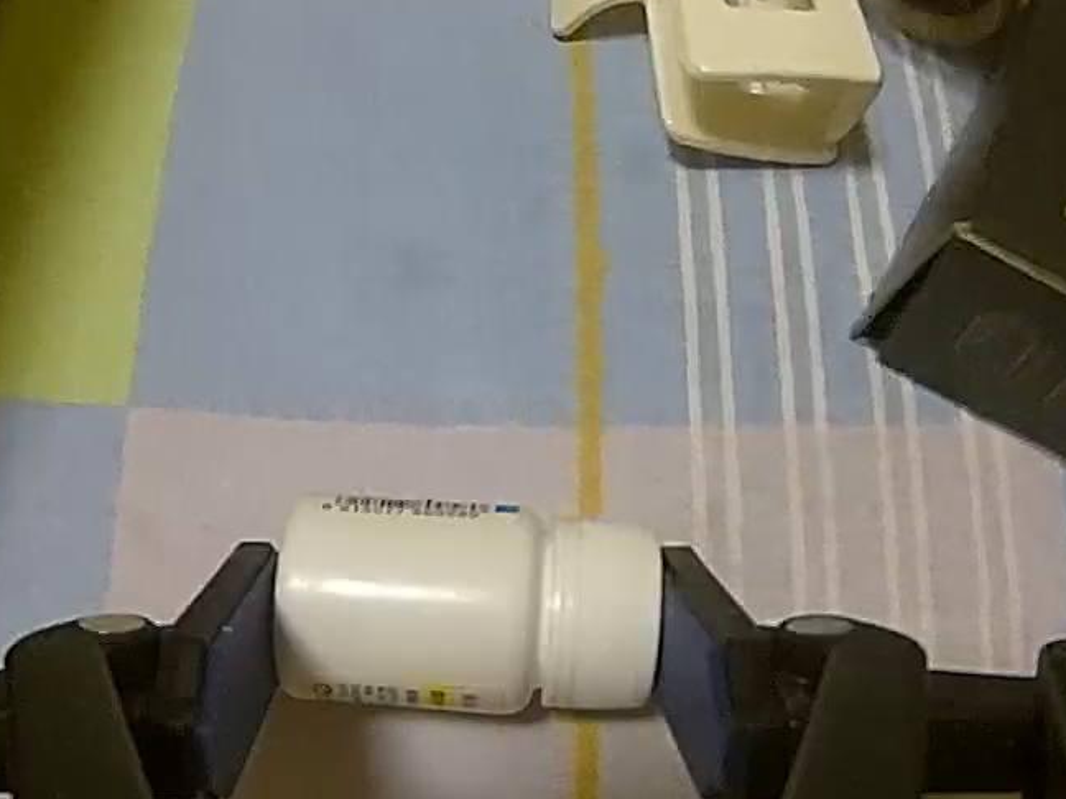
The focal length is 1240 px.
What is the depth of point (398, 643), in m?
0.130
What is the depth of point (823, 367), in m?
0.177
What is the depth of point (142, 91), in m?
0.197
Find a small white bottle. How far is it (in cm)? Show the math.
Location: (484, 607)
Endpoints: (461, 711), (474, 503)
Apparent span = sqrt((474 - 461)**2 + (711 - 503)**2) = 208 px
Actual span ~ 2.4 cm
Depth = focal length * actual span / apparent span = 1240 * 2.4 / 208 = 14.3 cm
